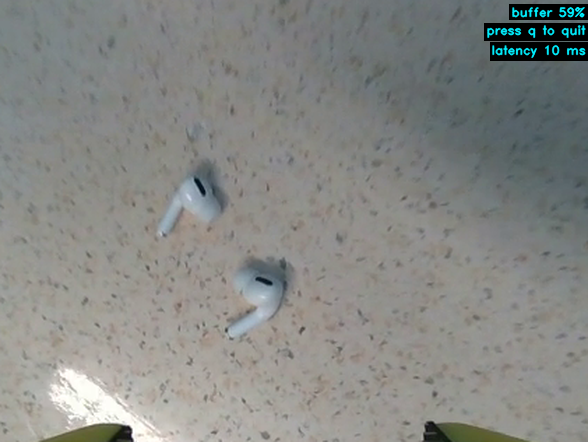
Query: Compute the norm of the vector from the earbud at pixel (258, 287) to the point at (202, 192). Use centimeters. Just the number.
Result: 4.8
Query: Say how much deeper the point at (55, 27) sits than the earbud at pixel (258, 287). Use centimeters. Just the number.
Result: 4.7
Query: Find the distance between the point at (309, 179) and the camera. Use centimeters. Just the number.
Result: 24.0
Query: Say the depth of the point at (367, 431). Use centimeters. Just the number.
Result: 22.4
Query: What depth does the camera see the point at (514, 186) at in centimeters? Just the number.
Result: 22.4
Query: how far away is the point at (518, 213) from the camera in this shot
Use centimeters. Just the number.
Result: 22.3
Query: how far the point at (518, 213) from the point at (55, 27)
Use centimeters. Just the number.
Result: 23.4
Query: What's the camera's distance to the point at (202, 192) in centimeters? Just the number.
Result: 23.6
